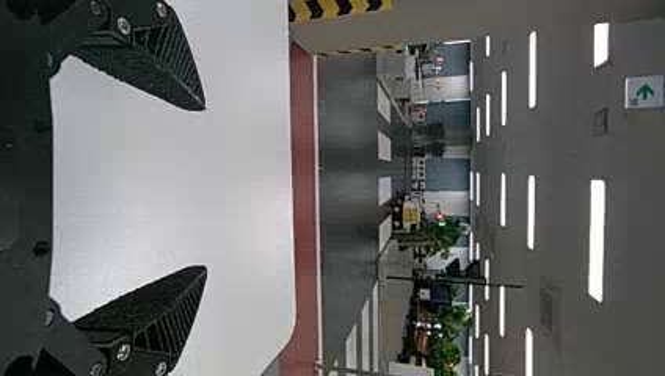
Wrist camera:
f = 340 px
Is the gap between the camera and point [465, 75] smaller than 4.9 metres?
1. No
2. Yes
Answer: 1
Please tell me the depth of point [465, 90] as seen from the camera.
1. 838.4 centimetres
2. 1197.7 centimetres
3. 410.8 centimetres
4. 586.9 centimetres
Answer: 2
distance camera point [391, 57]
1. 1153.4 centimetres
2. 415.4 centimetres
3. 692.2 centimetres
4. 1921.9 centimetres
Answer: 3
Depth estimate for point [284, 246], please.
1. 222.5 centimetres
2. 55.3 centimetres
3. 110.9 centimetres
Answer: 2
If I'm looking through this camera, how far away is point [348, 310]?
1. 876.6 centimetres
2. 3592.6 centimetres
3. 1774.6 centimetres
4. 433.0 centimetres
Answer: 4
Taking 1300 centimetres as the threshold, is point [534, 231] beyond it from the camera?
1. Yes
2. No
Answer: 2
